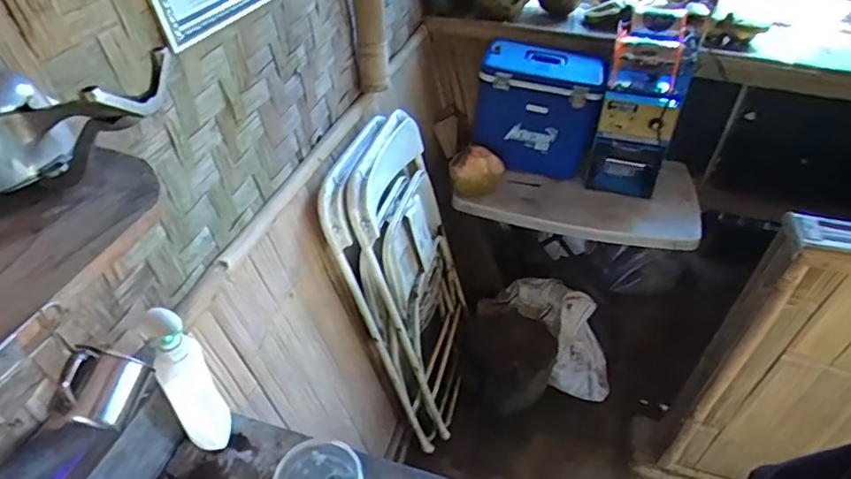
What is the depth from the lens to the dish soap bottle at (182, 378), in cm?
72.1
